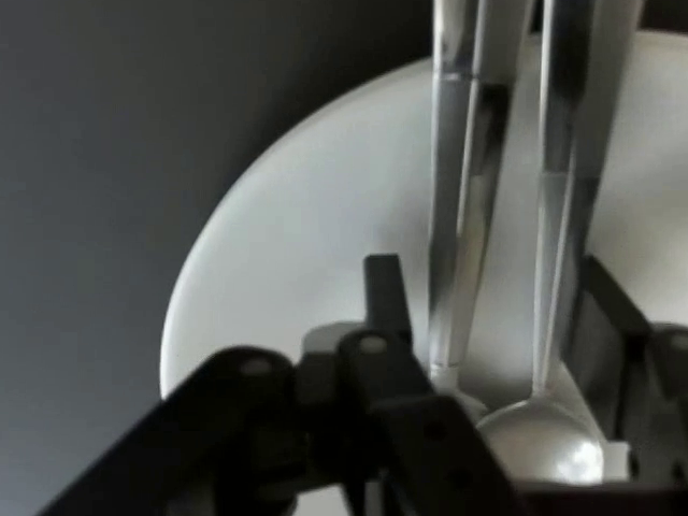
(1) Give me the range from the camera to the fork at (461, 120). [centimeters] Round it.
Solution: 13 centimeters
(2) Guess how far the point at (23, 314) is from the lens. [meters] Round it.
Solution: 0.19 meters
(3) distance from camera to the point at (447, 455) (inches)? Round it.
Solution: 4 inches
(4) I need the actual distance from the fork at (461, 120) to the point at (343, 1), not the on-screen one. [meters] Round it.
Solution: 0.03 meters
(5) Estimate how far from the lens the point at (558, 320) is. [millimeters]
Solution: 161 millimeters
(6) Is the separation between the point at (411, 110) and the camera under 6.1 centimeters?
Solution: no
